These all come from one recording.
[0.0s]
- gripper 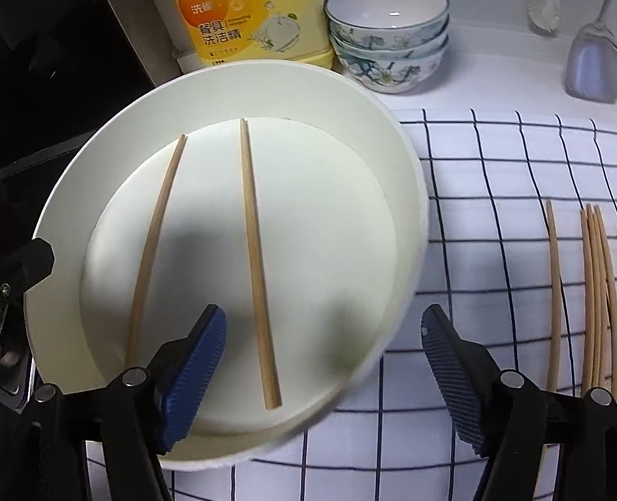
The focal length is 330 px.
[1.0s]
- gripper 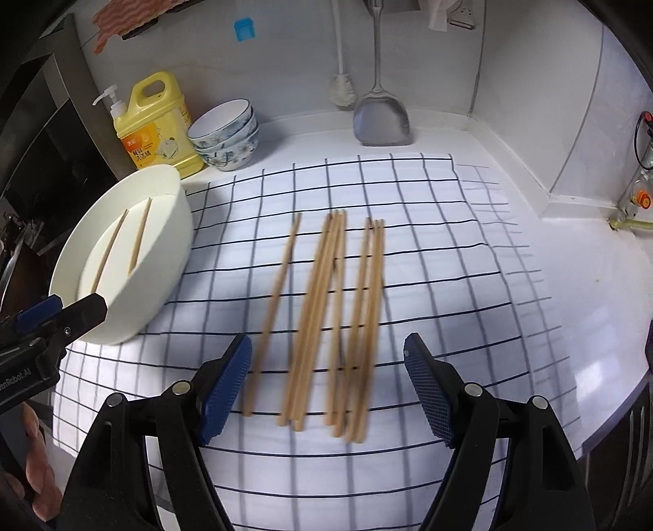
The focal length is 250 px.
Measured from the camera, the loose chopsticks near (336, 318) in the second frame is 23 cm away.
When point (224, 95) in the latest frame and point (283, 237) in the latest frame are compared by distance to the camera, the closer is point (283, 237) in the latest frame.
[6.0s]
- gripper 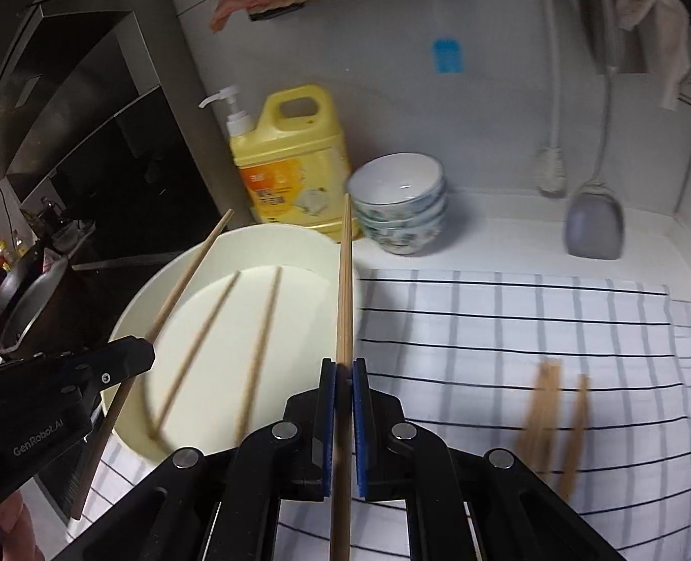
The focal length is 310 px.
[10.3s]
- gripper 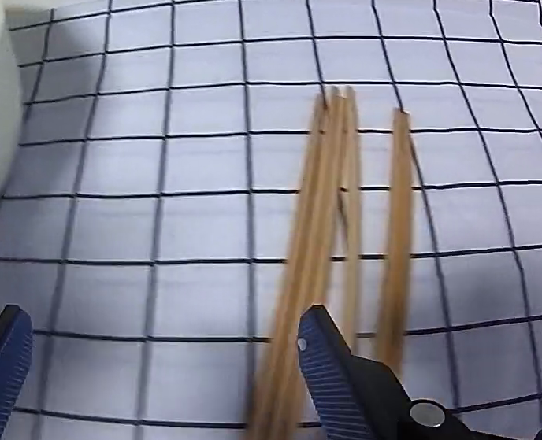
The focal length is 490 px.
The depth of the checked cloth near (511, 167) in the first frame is 24 cm.
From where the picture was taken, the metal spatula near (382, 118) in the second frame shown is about 33 cm away.
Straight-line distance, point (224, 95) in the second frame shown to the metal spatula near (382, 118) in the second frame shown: 29 cm.
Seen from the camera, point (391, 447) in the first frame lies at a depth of 17 cm.
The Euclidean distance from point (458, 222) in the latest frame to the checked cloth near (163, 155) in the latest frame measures 16 cm.
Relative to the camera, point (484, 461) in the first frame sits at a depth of 16 cm.
